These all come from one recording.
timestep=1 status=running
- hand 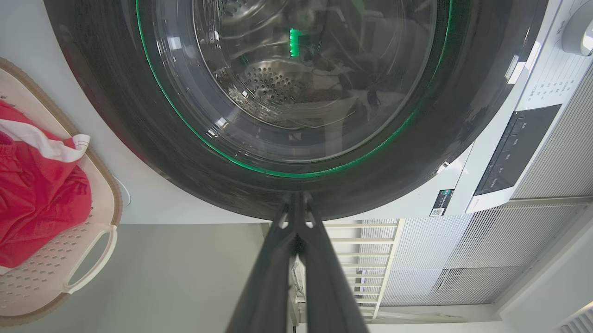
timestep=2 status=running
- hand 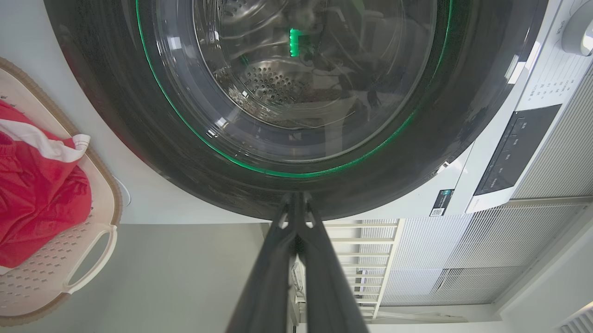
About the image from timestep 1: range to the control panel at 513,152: 332 millimeters
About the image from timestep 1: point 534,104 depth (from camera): 288 millimeters
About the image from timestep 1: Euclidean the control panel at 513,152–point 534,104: 78 millimeters
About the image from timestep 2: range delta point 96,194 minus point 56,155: 63 millimeters
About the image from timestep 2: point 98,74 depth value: 232 millimeters
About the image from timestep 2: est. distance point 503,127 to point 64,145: 612 millimeters
